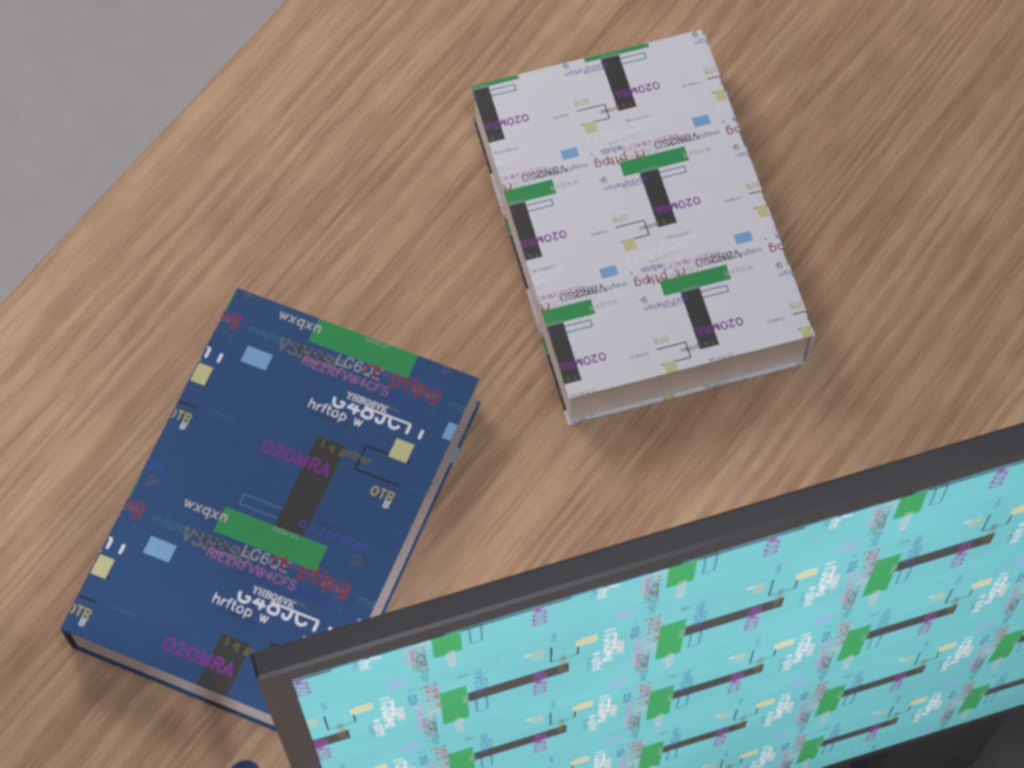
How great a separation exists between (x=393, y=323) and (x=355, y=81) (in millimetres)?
149

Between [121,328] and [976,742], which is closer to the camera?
[976,742]

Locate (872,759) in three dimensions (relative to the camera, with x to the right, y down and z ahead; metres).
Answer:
(0.163, 0.170, 1.029)

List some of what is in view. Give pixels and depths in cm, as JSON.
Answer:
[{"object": "book", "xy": [271, 502], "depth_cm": 111.2}]

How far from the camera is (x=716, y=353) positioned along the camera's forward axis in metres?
1.14

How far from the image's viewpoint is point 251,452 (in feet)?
3.68

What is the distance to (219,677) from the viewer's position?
3.531ft

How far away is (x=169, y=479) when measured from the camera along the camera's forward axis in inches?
44.00

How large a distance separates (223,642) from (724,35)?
0.44m

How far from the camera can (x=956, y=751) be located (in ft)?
3.40

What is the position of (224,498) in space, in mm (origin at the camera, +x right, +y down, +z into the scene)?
(-140, 56, 1113)

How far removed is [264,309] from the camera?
1155 millimetres

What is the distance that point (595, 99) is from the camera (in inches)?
47.21

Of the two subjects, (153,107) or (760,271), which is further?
(153,107)

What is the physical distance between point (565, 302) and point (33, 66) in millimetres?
1060

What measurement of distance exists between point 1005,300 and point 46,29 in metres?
1.17

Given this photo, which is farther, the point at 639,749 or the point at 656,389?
the point at 656,389

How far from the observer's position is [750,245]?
45.77 inches
